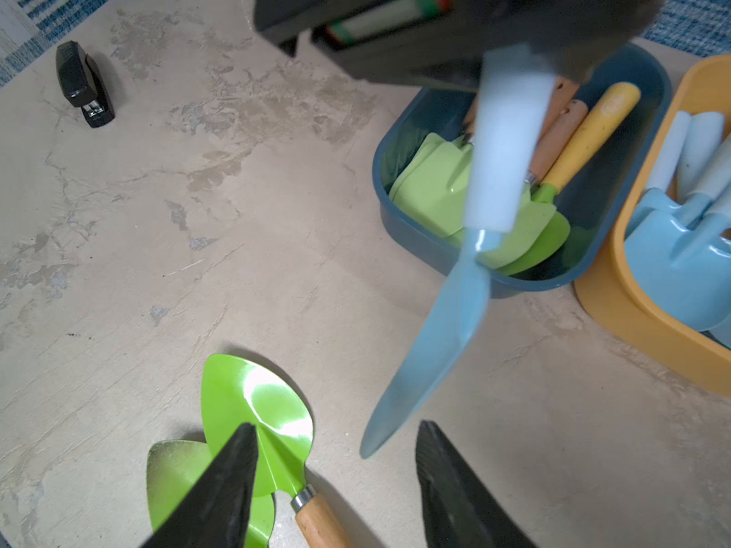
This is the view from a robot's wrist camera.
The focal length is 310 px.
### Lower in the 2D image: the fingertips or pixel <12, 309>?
the fingertips

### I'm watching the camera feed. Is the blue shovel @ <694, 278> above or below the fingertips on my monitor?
above

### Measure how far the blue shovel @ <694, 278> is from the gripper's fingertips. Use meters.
0.293

